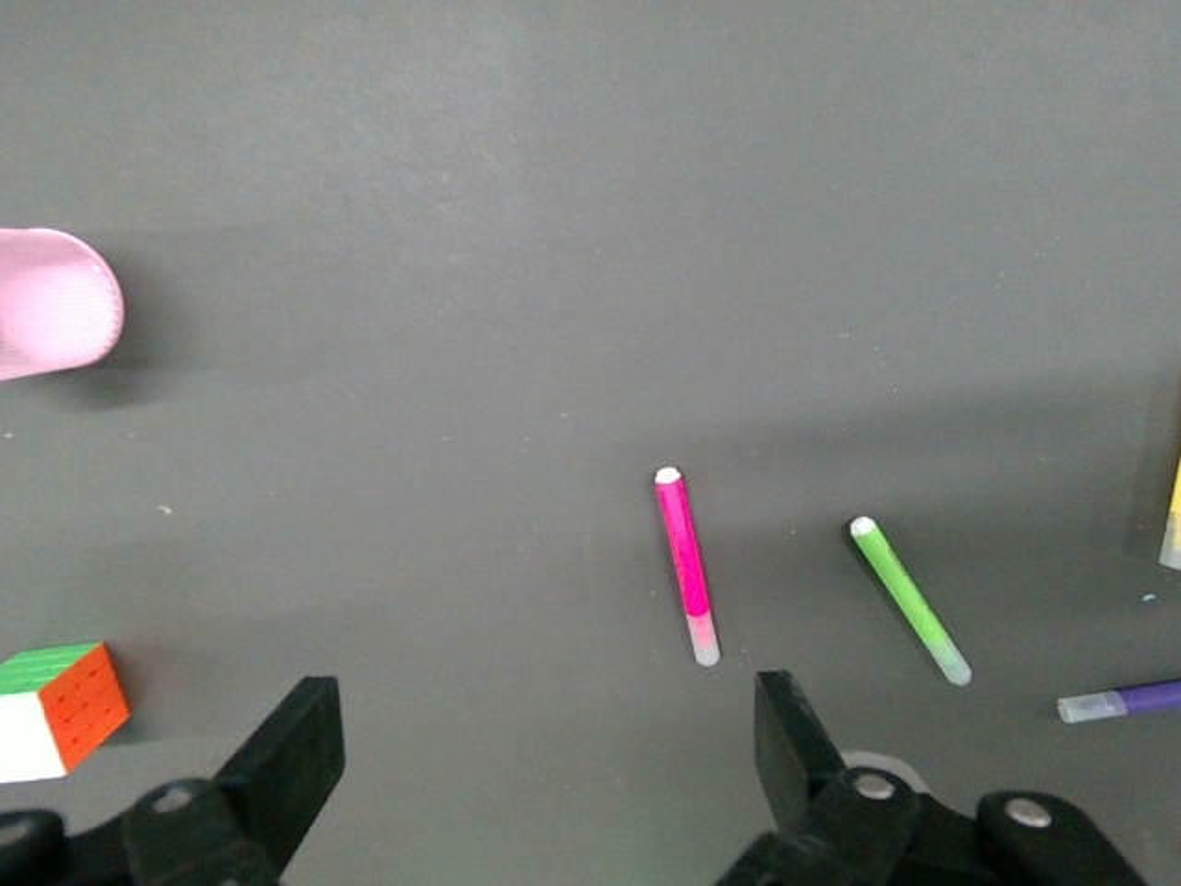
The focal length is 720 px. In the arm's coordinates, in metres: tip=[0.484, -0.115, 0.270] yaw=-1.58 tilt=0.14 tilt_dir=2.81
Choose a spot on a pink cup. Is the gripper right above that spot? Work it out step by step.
Pink cup: pixel (58, 301)
Spot straight below the gripper: (598, 452)
Offset right in the picture ≈ -0.282 m
Offset up in the picture ≈ 0.097 m
Picture right, in the arm's axes = (cos(yaw), sin(yaw)) = (cos(-1.58), sin(-1.58)) = (-0.009, -1.000)
Picture up, in the arm's axes = (-sin(yaw), cos(yaw)) = (1.000, -0.009)
Move = offset right · picture right + offset up · picture up = -0.282 · (-0.009, -1.000) + 0.097 · (1.000, -0.009) = (0.100, 0.281) m
Target = tip + move = (0.484, -0.115) + (0.100, 0.281) = (0.584, 0.166) m
Distance to move = √(0.100² + 0.281²) = 0.298 m
Lined up (within 0.02 m)? 0.298 ≥ 0.02, so no
